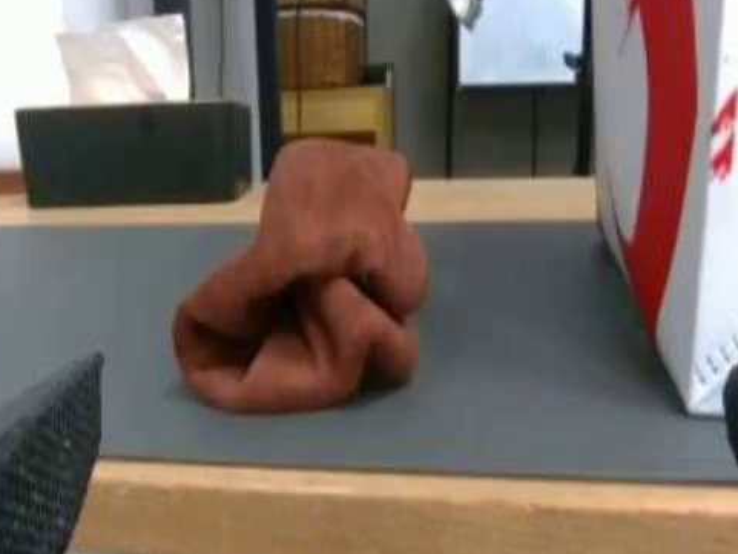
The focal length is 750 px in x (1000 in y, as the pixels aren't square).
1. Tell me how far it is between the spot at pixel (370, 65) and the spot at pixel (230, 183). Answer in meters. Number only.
2.10
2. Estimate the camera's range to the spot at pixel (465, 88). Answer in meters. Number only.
2.48
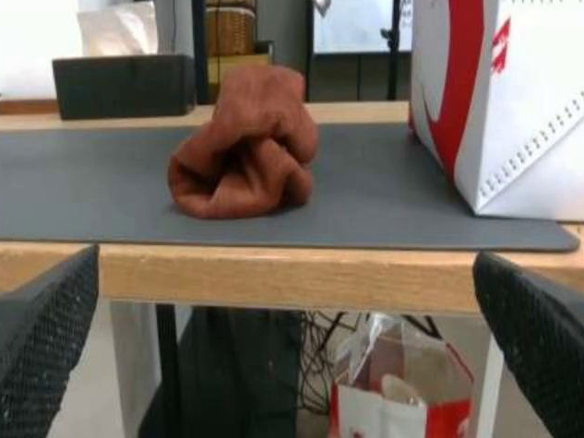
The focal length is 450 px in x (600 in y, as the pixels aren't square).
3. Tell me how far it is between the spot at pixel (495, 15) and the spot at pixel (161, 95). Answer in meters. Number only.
0.61
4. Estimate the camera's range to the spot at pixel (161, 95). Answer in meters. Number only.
0.77
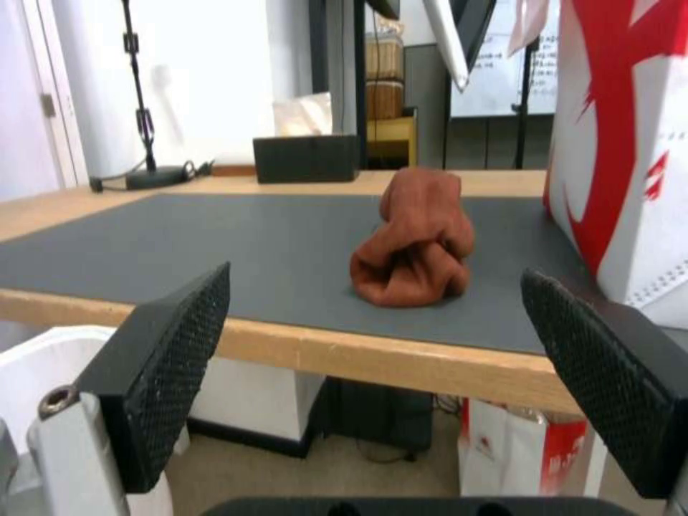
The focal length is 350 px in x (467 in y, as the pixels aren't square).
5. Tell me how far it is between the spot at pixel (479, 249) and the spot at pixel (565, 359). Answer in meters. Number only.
0.30
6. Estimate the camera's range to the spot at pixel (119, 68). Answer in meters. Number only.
1.00
